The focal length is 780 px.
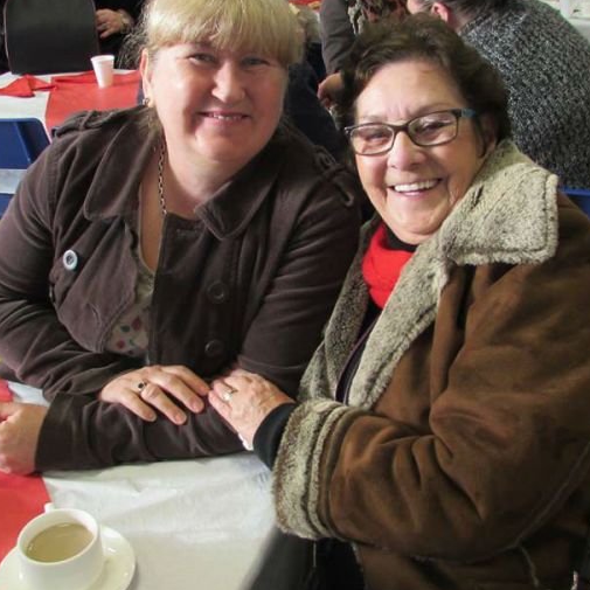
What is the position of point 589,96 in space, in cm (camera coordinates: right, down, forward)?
(72, -48, 188)

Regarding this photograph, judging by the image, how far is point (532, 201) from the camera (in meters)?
0.94

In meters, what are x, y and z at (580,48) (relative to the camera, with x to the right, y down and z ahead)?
(0.72, -0.62, 1.93)

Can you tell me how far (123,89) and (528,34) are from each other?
1.54 meters

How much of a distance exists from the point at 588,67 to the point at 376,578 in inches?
55.6

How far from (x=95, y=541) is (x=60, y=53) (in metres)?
2.74

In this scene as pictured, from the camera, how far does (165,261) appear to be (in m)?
1.29

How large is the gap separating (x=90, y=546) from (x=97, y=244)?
63cm

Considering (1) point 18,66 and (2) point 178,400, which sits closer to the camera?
(2) point 178,400

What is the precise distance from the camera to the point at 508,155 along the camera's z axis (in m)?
1.10

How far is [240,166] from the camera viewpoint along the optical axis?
52.6 inches

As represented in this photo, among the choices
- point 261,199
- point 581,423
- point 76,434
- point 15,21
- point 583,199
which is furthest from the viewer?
point 15,21

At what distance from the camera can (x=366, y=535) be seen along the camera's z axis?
959mm

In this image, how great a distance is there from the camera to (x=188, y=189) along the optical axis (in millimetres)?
1379

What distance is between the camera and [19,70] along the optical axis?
315 cm

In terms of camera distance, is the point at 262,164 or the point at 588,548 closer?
the point at 588,548

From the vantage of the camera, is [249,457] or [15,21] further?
[15,21]

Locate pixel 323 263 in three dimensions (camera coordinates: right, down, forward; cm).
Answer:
(5, -5, 127)

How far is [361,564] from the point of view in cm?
106

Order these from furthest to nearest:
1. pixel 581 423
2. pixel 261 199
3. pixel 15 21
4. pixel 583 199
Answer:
1. pixel 15 21
2. pixel 583 199
3. pixel 261 199
4. pixel 581 423

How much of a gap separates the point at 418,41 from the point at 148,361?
69 centimetres

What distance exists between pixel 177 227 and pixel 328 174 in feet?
0.90

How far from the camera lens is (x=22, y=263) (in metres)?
1.39
